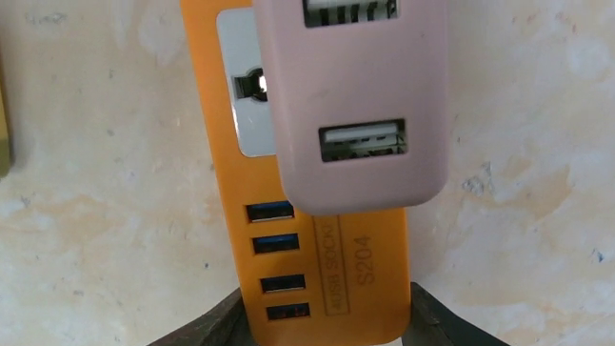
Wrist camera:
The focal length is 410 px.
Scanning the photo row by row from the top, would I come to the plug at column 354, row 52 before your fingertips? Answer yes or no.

Yes

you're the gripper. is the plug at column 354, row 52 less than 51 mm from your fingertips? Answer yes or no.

No

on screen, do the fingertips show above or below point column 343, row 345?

Above

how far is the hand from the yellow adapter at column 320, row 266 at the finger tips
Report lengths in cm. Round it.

4 cm

